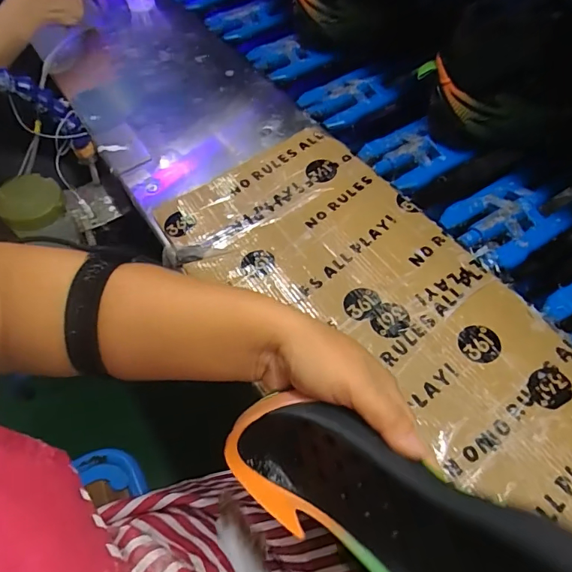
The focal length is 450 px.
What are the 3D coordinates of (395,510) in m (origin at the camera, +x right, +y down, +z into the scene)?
(0.061, 0.123, 0.249)

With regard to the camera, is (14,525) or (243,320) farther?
(243,320)

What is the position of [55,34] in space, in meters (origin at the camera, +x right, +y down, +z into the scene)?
(-0.352, -0.385, 0.691)

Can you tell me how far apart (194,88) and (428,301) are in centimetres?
44.7

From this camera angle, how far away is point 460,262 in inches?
16.73

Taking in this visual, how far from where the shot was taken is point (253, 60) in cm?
71.6

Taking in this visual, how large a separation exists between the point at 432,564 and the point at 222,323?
0.18 meters

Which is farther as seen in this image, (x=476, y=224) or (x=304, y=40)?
(x=304, y=40)

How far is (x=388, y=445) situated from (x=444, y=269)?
0.23m

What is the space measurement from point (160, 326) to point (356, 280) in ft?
0.69

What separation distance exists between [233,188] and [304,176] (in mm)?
81

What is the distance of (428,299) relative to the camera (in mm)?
408

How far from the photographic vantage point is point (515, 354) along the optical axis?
1.226 feet

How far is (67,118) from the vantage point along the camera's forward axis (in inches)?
20.75

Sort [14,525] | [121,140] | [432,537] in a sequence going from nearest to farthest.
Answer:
[14,525], [432,537], [121,140]

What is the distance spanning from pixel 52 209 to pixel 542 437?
550mm

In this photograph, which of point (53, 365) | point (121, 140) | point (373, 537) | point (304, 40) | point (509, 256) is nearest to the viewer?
point (373, 537)

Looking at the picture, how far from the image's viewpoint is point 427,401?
35.9 cm

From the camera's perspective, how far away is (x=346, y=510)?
277 millimetres

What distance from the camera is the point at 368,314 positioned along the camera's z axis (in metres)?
0.41

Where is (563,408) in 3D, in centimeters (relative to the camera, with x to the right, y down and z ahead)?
(21.3, 9.4, 34.6)

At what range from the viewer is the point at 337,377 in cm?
24.9

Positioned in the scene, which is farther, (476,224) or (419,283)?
(476,224)
